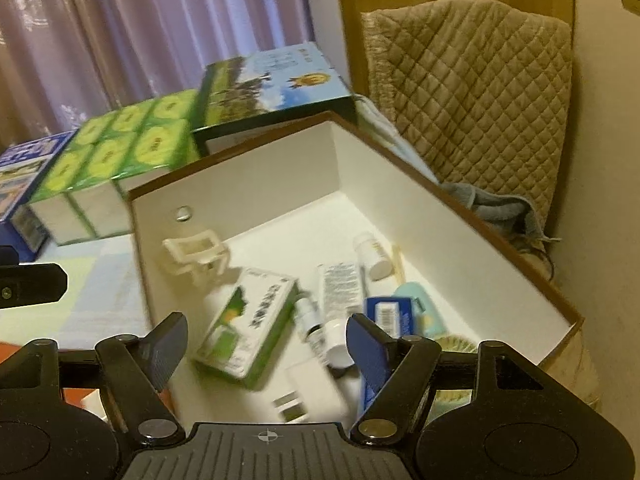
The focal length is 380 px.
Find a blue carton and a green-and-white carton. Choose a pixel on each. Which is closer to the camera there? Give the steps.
Blue carton: at (391, 318), depth ~ 26.2 cm
Green-and-white carton: at (251, 328), depth ~ 32.5 cm
Comparison: 26.2 < 32.5
Closer: blue carton
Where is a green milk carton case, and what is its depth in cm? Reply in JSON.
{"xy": [273, 89], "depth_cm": 46.6}
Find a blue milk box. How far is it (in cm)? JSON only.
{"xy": [2, 190], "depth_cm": 54.3}
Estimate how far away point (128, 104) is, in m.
1.428
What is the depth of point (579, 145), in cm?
57.7
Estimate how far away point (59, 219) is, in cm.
49.9
